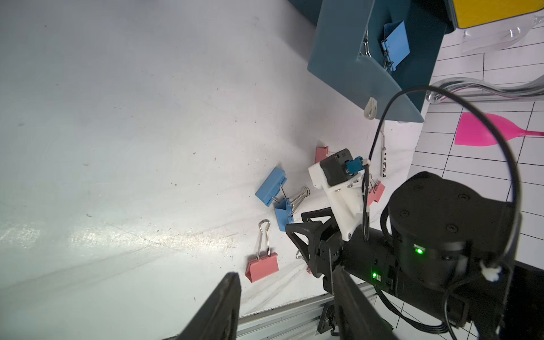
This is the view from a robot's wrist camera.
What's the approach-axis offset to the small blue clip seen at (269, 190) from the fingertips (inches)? about 7 inches
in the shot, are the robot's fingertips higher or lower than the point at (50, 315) higher
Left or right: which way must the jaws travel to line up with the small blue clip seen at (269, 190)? left
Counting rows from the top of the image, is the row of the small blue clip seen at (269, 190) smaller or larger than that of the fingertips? smaller
